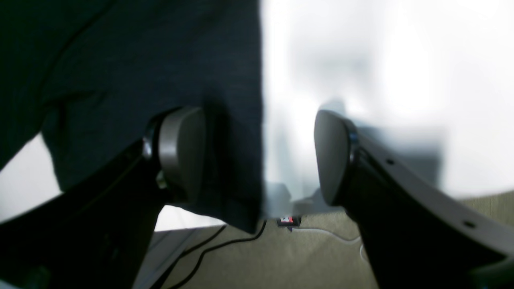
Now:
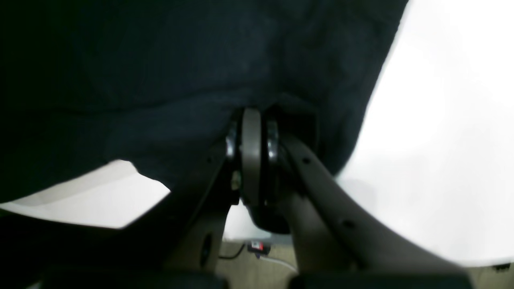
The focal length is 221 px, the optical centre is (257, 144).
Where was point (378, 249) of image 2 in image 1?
on the gripper
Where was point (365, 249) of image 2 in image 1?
on the gripper
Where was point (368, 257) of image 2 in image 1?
on the gripper
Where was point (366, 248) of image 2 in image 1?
on the gripper
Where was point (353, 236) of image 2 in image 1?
on the gripper
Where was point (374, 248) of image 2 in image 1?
on the gripper
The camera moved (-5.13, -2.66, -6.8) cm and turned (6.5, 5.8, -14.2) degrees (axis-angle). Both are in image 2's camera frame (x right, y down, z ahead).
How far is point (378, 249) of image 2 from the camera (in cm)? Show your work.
In image 1: it moves with the camera, so can't triangulate
Estimated depth ~ 4.9 cm
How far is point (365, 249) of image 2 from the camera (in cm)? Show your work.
In image 1: it moves with the camera, so can't triangulate
Estimated depth ~ 4.9 cm
